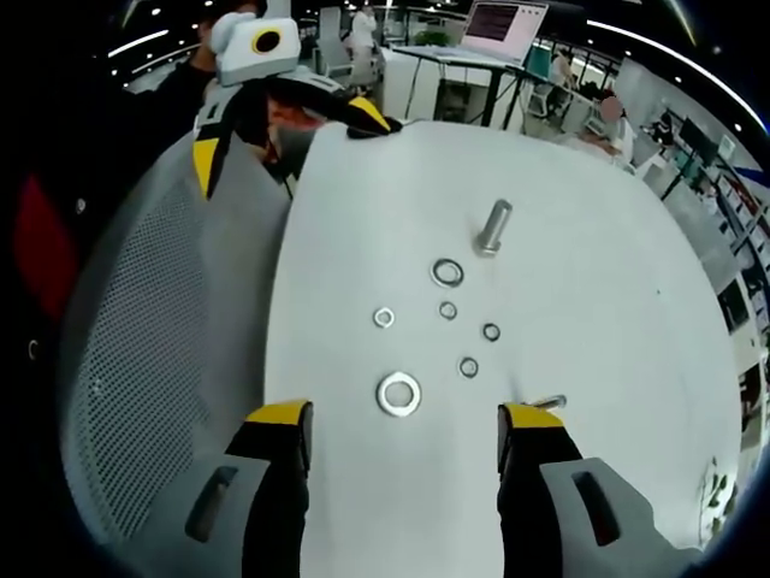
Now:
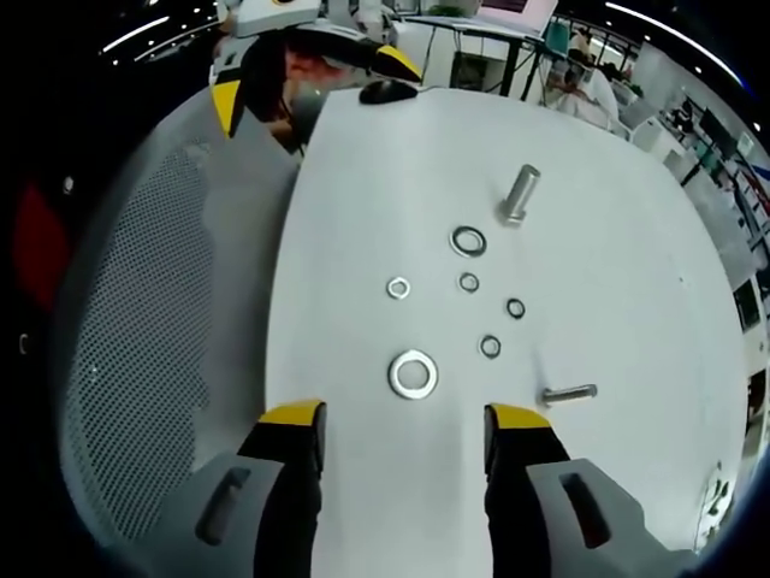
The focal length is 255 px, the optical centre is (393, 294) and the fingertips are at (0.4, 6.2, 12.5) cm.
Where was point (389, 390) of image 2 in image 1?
[377, 408]
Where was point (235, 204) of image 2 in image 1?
[232, 237]
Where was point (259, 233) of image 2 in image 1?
[254, 264]
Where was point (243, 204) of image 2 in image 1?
[239, 237]
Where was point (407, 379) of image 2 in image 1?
[394, 398]
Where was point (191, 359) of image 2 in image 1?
[190, 378]
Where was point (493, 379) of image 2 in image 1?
[472, 396]
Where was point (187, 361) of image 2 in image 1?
[185, 380]
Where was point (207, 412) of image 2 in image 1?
[205, 427]
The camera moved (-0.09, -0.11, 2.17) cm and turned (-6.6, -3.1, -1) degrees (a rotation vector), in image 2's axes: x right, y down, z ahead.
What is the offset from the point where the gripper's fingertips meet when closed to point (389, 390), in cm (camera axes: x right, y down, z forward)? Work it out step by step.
In image 1: (377, 408)
Lens distortion: too large to triangulate
Depth by eye ≈ 17.2 cm
Right of the camera ≈ -0.3 cm
Down from the camera ≈ 6.8 cm
From the fingertips = (right, down, depth) - fingertips = (-0.3, 6.8, 17.2) - (0.4, 6.2, 12.5) = (-0.7, 0.6, 4.7) cm
Between the fingers? no
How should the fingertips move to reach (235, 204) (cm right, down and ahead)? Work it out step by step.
In image 1: (232, 237)
Lens distortion: too large to triangulate
Depth by eye ≈ 19.0 cm
Right of the camera ≈ -14.5 cm
Down from the camera ≈ -8.3 cm
From the fingertips = (right, down, depth) - fingertips = (-14.5, -8.3, 19.0) - (0.4, 6.2, 12.5) = (-14.9, -14.5, 6.5) cm
Between the fingers? no
